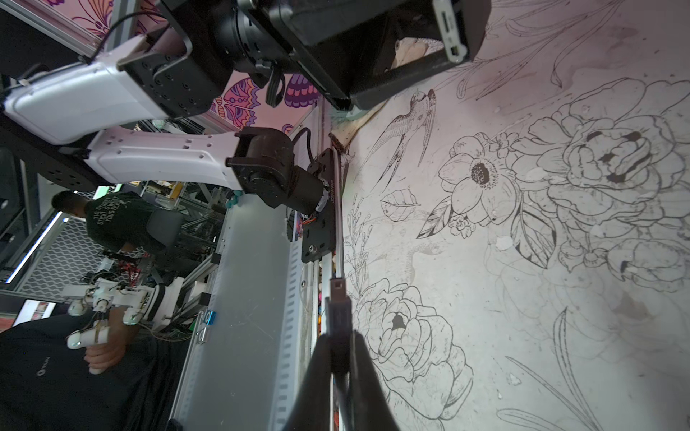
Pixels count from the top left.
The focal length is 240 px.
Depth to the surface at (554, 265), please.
about 16.5cm

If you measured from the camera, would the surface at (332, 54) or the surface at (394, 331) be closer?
the surface at (332, 54)

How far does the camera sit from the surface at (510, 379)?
about 16.0cm

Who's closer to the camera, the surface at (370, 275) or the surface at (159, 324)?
the surface at (370, 275)

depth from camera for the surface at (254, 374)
about 37.4cm

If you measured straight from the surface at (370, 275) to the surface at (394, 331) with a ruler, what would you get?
about 6.4cm

